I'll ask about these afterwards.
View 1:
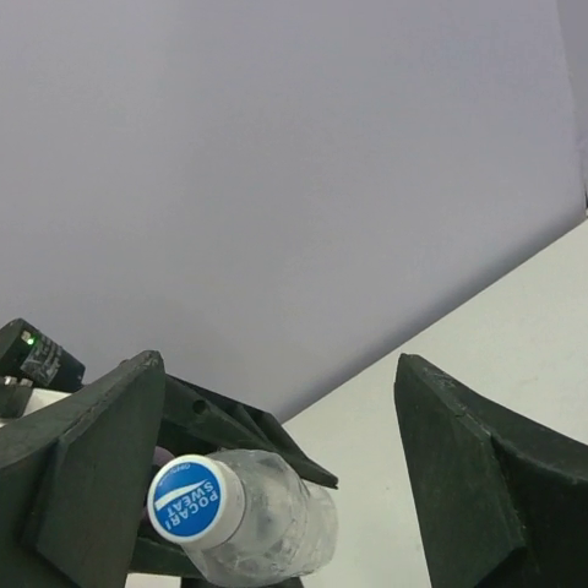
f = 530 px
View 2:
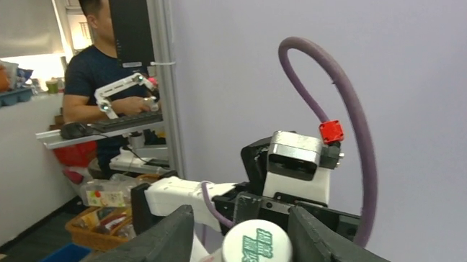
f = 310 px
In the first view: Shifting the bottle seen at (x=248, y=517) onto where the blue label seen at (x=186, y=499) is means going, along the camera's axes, 20 mm left, 16 mm up and 23 mm back.
